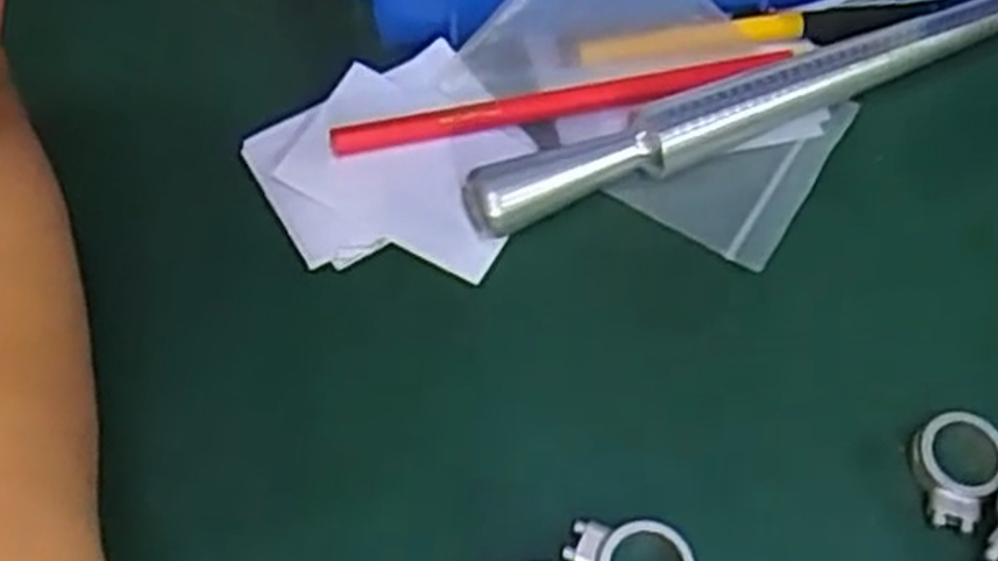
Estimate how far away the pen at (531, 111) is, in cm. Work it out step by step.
Opposite edges: (330, 141), (784, 60)
True span across the line of sight ≈ 15.2 cm
Span in pixels = √((784 − 330)² + (141 − 60)²) = 461 px
Focal length ≈ 1100 px
Depth = focal length × true span / span in pixels = 1100 × 15.2 / 461 = 36.3 cm
